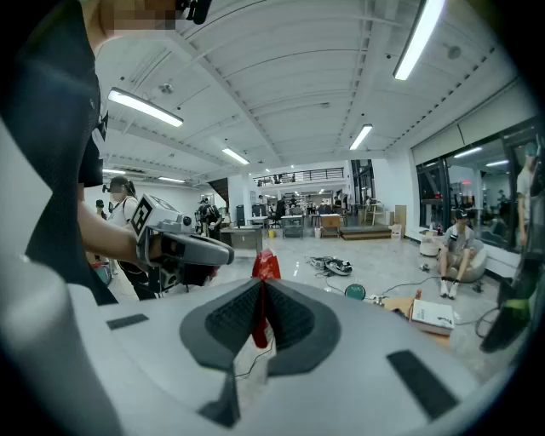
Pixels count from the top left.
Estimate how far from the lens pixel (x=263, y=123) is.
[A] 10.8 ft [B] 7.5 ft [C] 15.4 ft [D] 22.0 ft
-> B
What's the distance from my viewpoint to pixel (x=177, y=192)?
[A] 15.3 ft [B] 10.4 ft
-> A
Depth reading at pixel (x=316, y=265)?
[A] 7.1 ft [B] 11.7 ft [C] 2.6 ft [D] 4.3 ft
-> A
